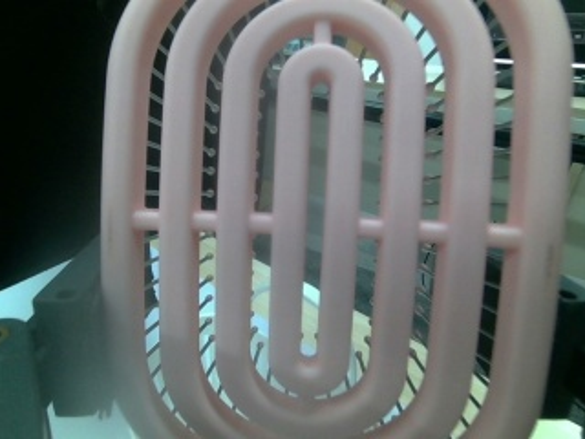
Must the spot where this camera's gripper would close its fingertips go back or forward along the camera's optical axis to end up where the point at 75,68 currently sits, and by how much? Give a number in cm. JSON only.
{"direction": "forward", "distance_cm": 113.2}

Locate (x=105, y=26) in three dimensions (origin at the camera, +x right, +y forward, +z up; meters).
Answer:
(-0.644, 1.302, 0.664)

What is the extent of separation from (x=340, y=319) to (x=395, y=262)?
0.51 inches

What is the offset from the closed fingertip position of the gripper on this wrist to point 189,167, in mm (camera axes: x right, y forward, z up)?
(-16, -47, 15)

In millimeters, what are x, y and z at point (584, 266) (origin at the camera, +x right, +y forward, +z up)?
(858, 1255, -138)

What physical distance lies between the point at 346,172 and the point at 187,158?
0.026m

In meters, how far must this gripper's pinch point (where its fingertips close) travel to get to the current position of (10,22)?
1.323

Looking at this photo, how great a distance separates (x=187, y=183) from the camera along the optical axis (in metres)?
0.066

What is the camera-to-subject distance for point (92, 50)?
1.283 meters

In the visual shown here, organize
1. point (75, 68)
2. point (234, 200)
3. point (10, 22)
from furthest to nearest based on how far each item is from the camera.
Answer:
point (75, 68)
point (10, 22)
point (234, 200)

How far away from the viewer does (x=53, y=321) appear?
0.063 metres

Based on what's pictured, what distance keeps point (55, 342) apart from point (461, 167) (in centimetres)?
7.3

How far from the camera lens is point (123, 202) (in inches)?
2.63

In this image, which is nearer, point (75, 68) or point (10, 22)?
point (10, 22)

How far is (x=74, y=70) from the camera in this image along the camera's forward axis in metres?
1.241

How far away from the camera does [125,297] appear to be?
0.223 ft

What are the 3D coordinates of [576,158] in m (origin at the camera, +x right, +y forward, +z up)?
(0.559, 0.837, 0.121)

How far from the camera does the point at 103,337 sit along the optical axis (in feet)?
0.224

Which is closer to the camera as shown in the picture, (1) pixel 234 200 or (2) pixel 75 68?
(1) pixel 234 200

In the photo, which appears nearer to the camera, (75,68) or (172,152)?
(172,152)

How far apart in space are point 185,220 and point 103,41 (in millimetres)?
1531

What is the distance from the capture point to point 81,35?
1232 millimetres

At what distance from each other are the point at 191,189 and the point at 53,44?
141.1 cm

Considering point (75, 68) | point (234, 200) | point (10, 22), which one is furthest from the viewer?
point (75, 68)

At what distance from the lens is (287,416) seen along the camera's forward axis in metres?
0.068
